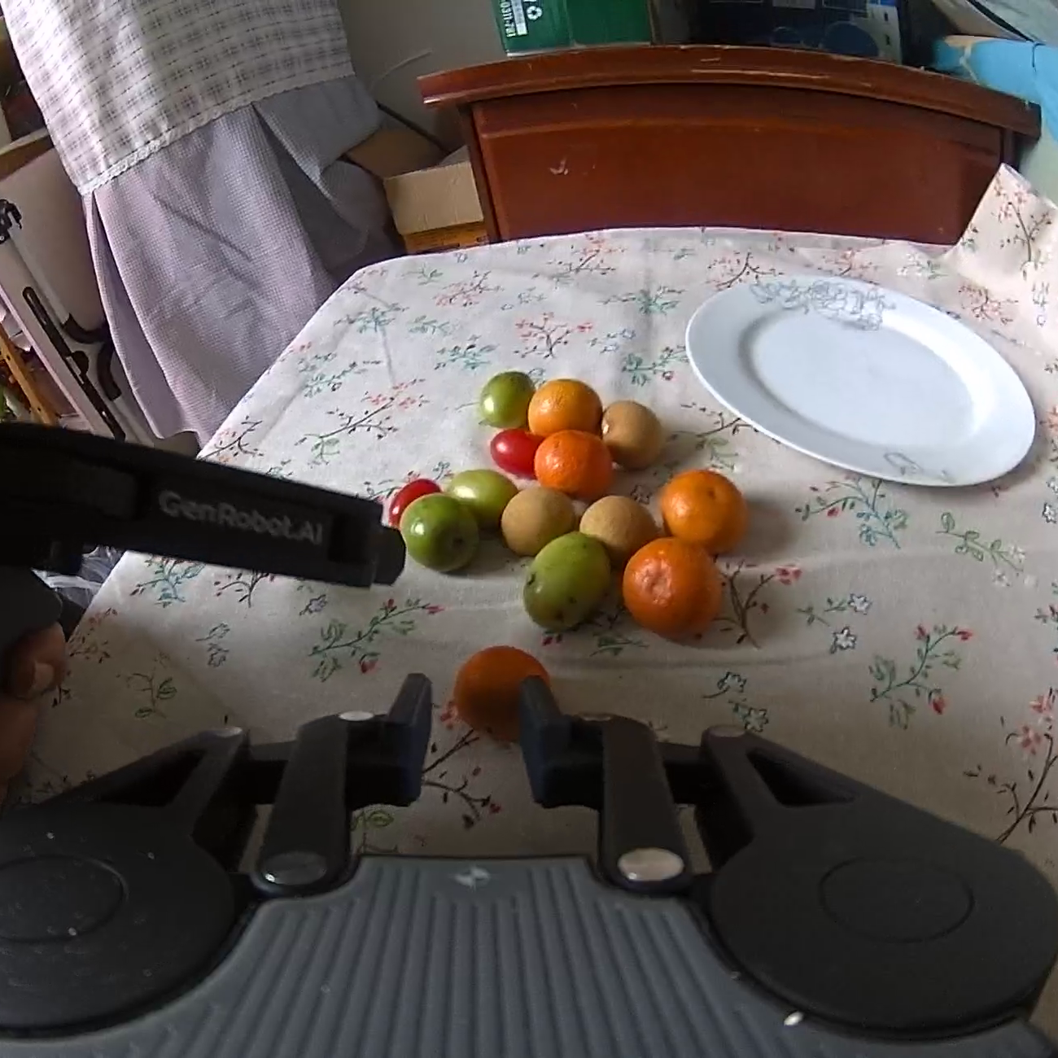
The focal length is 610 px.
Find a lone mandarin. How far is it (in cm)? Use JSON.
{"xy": [498, 688], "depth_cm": 16.8}
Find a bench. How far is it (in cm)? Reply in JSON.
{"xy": [887, 652], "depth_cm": 17.0}
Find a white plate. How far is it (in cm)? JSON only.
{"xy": [985, 473], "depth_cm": 19.2}
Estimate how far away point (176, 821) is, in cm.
6.0
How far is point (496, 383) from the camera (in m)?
0.29
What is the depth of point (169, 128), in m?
0.45
